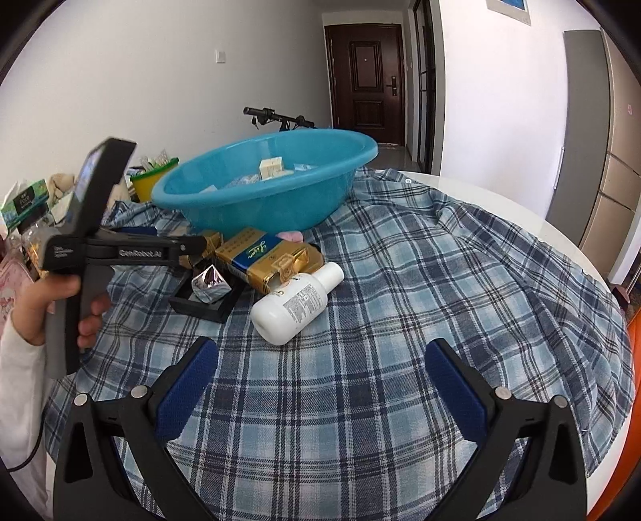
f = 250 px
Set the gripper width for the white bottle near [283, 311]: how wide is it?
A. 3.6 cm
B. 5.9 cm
A.
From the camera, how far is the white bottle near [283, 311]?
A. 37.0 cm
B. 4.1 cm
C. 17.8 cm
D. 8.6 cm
C.
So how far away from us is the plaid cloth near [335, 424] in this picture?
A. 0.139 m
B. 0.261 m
A.
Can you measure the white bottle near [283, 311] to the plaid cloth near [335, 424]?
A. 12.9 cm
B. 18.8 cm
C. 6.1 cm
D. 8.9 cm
D.
